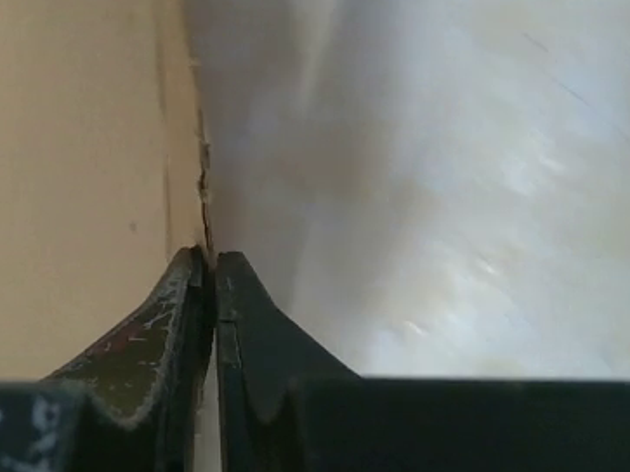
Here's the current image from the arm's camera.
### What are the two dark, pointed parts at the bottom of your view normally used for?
Gripping and holding objects

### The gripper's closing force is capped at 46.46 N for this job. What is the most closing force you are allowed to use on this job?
The closing force is capped at 46.46 N.

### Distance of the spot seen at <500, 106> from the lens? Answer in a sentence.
The spot seen at <500, 106> has a depth from the camera of 16.5cm.

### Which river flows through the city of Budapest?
The Danube

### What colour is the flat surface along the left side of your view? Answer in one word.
Tan

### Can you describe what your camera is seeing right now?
Two dark gripper fingers meet at the worn edge of a flat tan surface, with a pale, blurry, shiny surface to the right.

